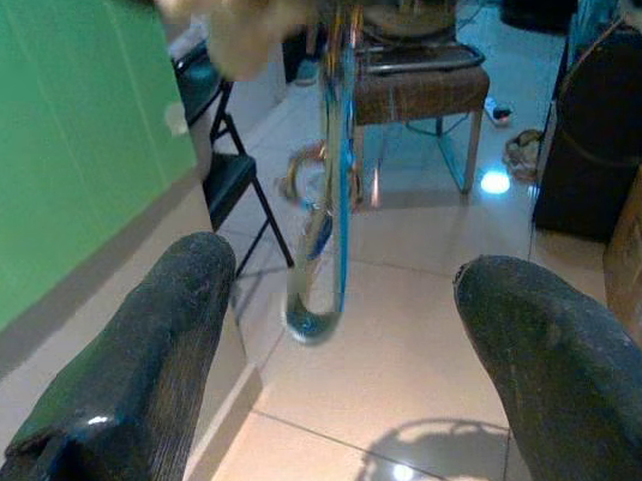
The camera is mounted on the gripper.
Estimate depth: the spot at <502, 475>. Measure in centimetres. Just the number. 94.1
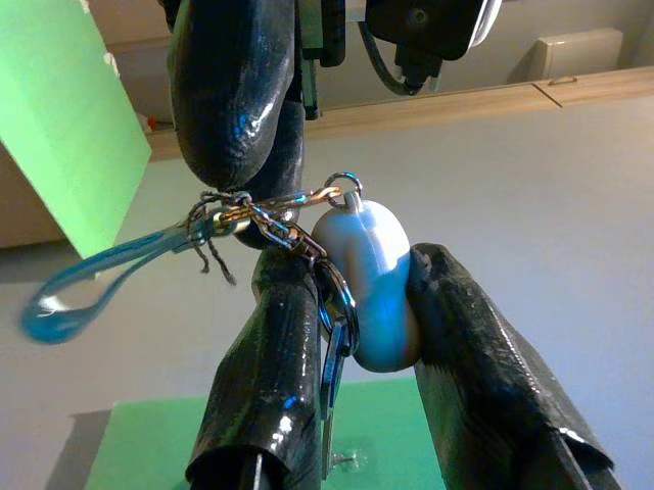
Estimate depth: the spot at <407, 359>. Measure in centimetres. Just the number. 7.9
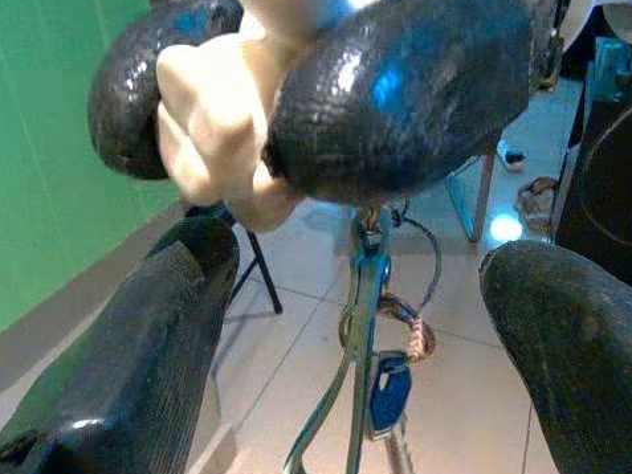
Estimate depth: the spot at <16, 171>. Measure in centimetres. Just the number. 48.4
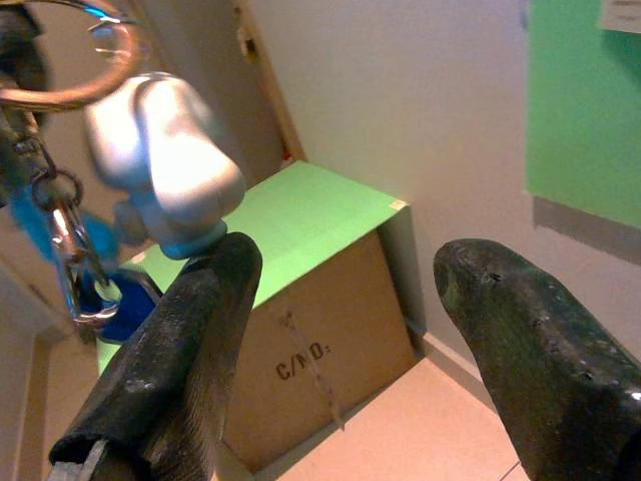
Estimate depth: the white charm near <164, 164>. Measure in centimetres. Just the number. 8.6
